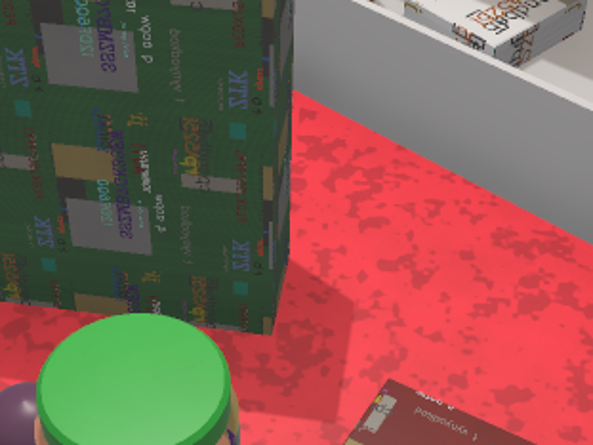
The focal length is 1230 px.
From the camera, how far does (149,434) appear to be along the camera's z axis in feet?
1.325

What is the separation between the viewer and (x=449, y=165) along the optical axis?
25.67 inches

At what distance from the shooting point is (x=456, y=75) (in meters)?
0.615

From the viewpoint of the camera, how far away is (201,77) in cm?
47.1

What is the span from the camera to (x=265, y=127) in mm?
483
